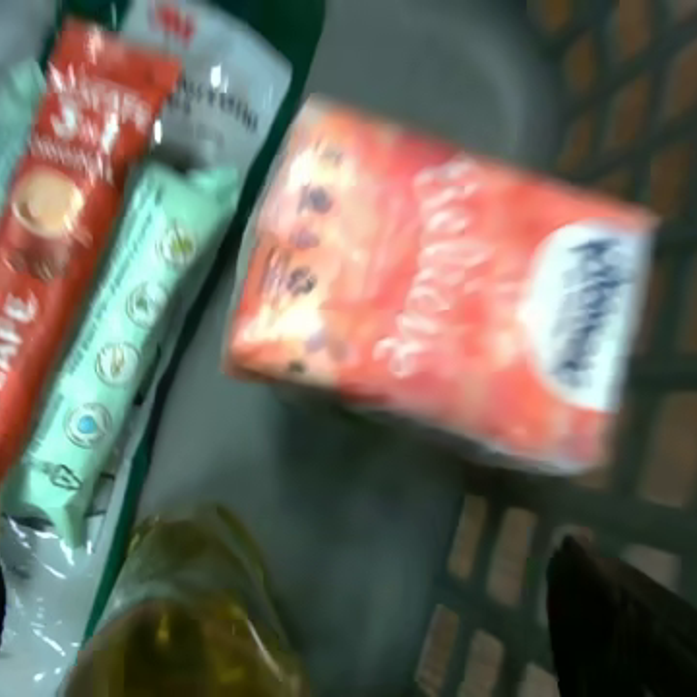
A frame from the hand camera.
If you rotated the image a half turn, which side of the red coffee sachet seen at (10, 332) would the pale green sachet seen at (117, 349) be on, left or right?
Left
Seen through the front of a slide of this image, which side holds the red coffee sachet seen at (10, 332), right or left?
Left
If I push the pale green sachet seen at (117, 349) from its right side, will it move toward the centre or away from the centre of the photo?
Away from the centre
